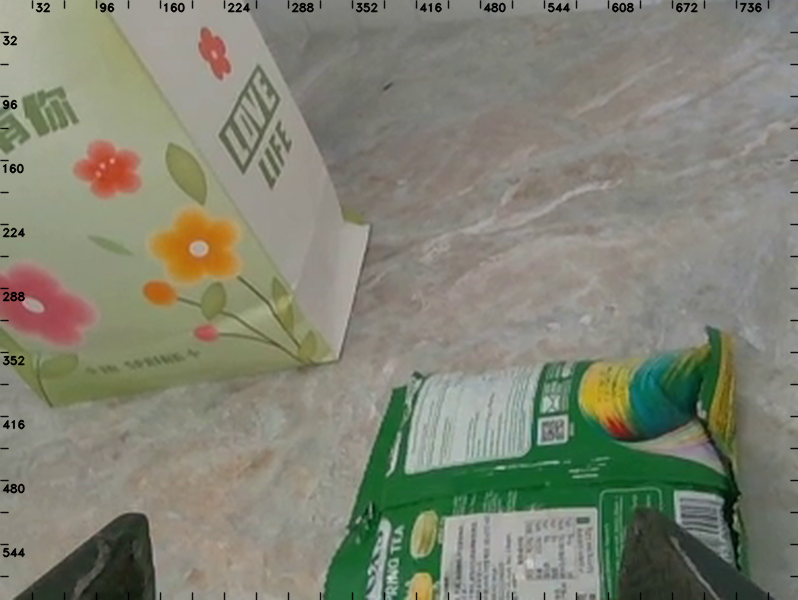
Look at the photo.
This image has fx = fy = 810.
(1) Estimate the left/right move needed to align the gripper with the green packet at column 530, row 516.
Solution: 5.3 cm to the right, approximately.
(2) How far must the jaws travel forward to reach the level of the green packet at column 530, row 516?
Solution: The green packet at column 530, row 516: 15.1 cm.
